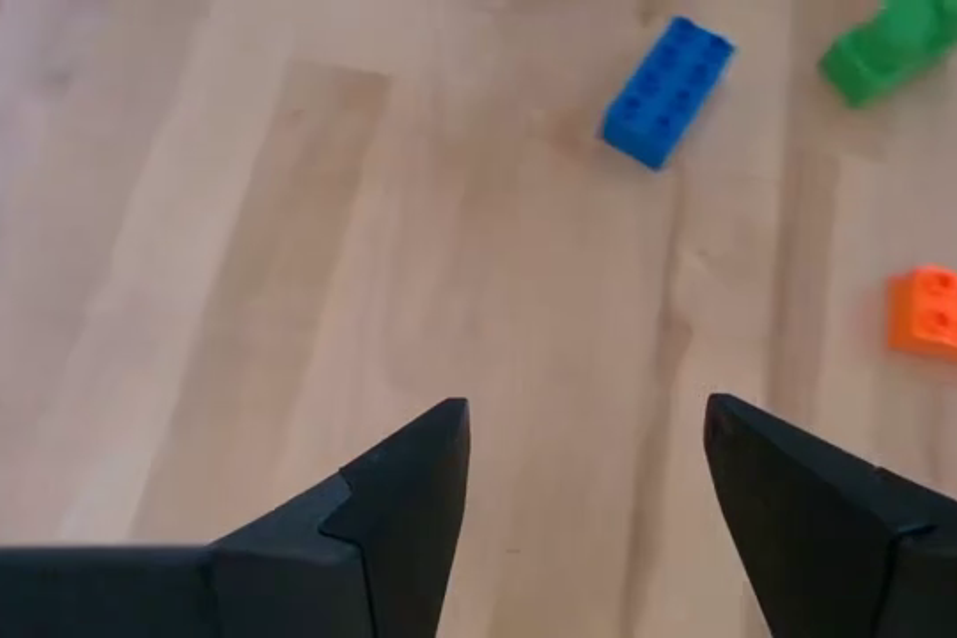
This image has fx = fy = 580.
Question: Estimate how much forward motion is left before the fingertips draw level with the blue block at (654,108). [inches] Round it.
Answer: Roughly 6 inches.

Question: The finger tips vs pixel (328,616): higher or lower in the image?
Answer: Higher.

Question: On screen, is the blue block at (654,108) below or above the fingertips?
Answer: Above.

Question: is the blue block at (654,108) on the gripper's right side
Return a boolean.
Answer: True

